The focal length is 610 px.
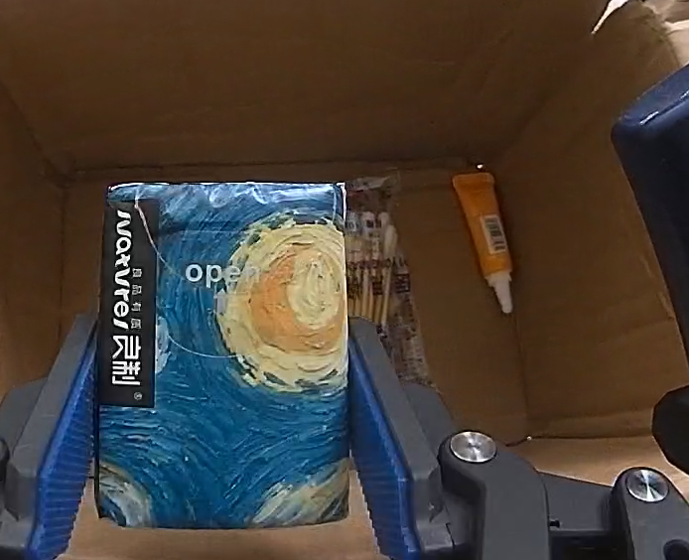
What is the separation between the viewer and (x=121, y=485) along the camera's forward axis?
0.315ft

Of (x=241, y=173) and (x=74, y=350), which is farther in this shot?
(x=241, y=173)

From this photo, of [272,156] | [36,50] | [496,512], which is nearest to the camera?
[496,512]

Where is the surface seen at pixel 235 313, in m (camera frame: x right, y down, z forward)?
(-0.018, 0.006, 0.103)

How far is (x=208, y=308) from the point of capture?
102 mm

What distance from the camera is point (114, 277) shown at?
101 millimetres

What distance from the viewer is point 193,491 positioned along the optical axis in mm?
97

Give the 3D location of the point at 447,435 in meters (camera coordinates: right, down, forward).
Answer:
(0.016, 0.024, 0.092)

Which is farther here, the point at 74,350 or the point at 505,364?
the point at 505,364

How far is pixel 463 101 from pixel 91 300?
0.20 m

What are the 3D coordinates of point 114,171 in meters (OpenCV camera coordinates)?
(-0.113, -0.052, 0.282)

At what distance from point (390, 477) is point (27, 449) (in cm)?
5.1

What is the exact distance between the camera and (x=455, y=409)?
0.29m

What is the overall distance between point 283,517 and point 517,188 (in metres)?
0.23

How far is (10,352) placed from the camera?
224 millimetres

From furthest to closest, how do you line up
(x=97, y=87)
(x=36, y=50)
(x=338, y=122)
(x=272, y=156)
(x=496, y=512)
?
(x=272, y=156) → (x=338, y=122) → (x=97, y=87) → (x=36, y=50) → (x=496, y=512)

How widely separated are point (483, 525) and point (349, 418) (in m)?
0.04

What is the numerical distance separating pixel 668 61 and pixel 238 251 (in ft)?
0.55

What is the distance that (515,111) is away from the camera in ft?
0.90

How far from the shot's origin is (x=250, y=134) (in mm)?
269

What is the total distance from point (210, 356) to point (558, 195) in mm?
206

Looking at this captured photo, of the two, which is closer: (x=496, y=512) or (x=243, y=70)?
(x=496, y=512)

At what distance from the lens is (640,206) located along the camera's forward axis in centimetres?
9.4
